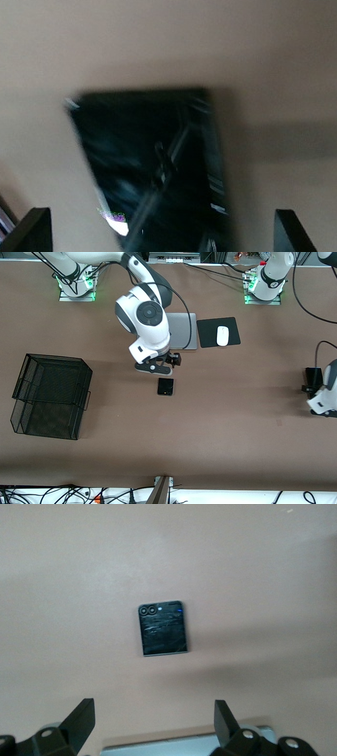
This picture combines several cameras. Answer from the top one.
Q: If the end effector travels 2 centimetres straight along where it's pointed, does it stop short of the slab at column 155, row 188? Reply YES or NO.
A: YES
